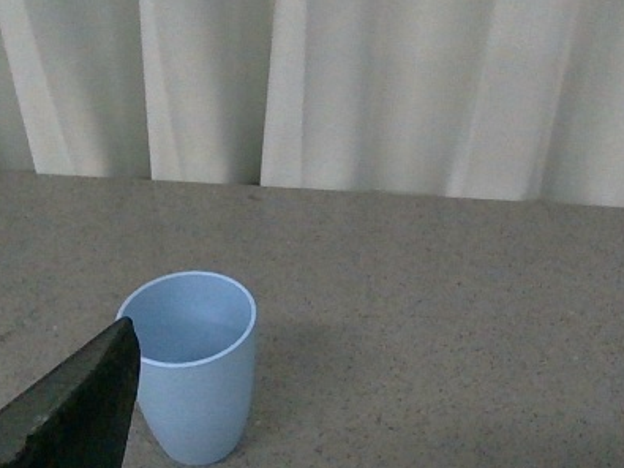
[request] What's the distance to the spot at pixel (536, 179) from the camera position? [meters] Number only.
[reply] 0.652
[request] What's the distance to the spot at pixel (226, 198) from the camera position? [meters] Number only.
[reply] 0.664
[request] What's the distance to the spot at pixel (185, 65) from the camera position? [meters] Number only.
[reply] 0.601
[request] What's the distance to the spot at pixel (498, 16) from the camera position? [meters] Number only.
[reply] 0.544
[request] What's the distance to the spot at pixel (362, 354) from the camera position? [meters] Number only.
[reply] 0.470
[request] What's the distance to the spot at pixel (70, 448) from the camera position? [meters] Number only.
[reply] 0.080
